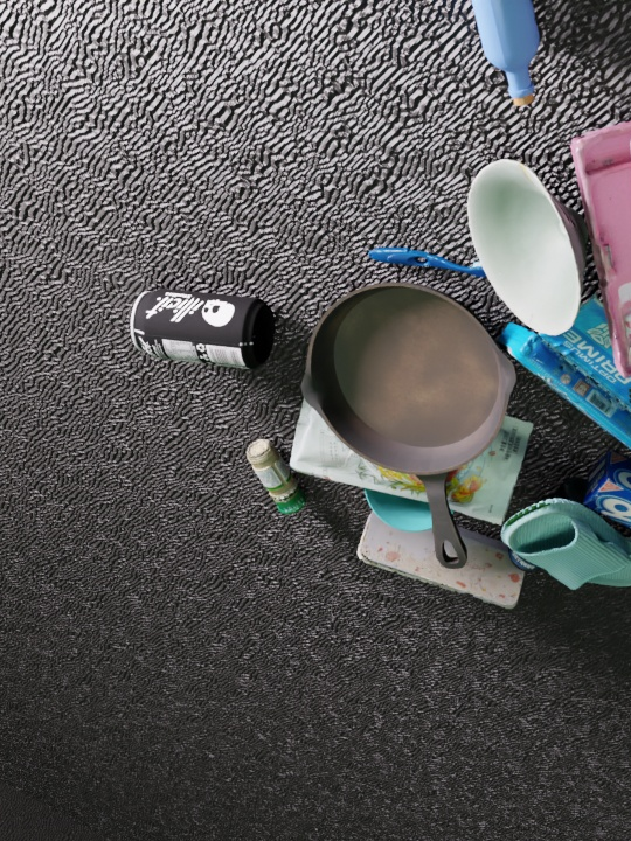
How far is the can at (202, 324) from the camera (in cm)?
121.5
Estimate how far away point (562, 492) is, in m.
1.297
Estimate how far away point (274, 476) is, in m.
1.384
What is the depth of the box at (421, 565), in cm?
141.6
